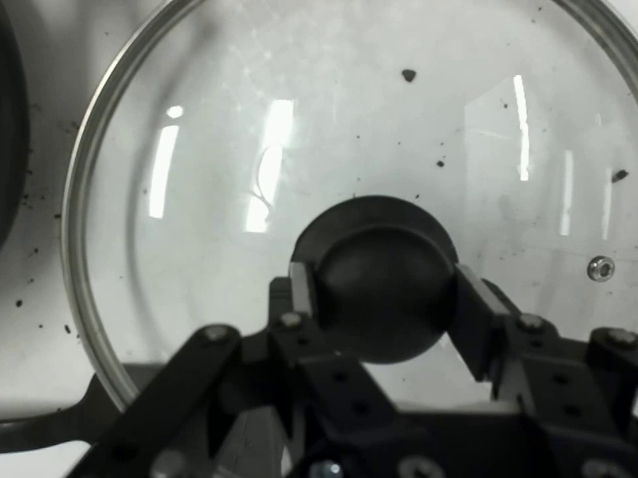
farther from viewpoint pixel 500,284 vs the dark knob @ 384,293 ... pixel 500,284
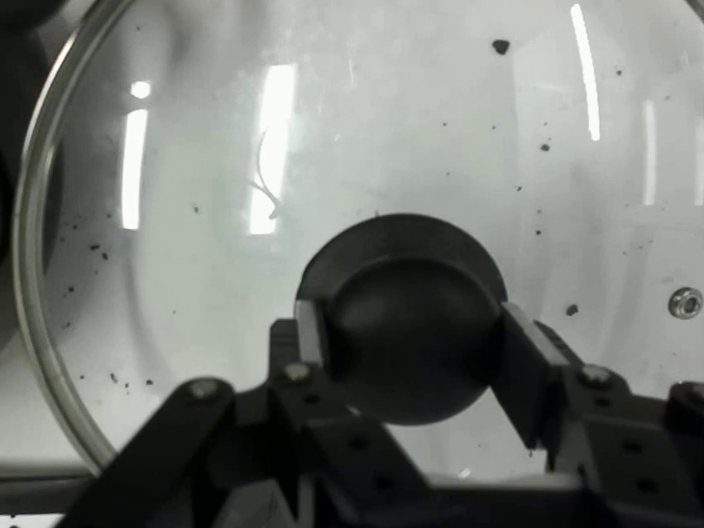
farther from viewpoint pixel 464,384 vs pixel 483,143 ... pixel 483,143
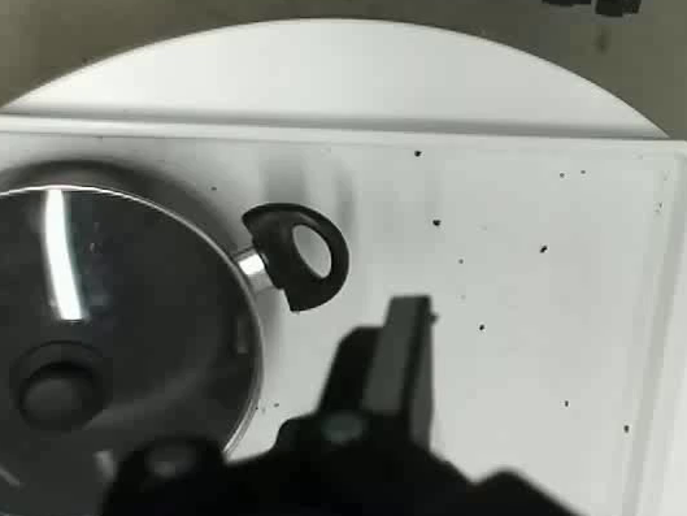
farther from viewpoint pixel 665,39 vs pixel 213,287 ... pixel 665,39
